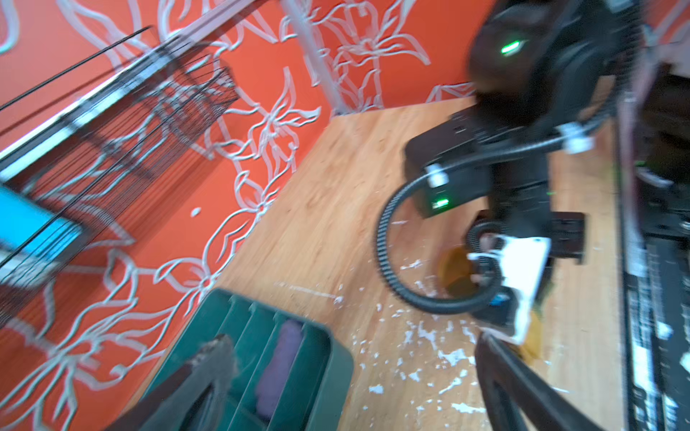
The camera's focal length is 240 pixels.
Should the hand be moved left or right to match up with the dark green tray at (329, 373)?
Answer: Left
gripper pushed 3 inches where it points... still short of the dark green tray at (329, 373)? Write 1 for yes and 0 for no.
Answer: 1
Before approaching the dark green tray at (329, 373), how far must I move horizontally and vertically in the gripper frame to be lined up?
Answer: Left 0.9 inches / down 7.9 inches
